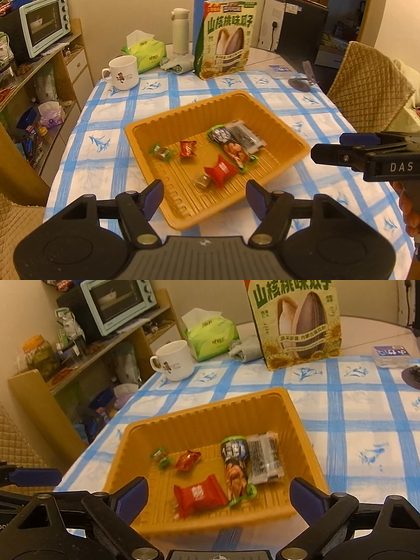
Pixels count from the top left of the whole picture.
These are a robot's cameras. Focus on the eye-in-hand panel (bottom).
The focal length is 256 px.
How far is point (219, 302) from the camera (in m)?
1.263
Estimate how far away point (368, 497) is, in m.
0.271
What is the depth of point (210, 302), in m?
1.280
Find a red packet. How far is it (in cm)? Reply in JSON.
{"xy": [198, 494], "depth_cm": 31.7}
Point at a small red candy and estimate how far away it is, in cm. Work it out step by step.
Position in the image: (187, 459)
Edges: (179, 471), (194, 451)
Span in pixels = √((194 − 179)² + (471 − 451)²) = 25 px
True span ≈ 3.9 cm
Depth = focal length × true span / span in pixels = 256 × 3.9 / 25 = 39.9 cm
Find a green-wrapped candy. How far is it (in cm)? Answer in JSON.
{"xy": [161, 456], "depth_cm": 41.6}
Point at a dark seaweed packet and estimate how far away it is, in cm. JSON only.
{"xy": [266, 458], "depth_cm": 33.9}
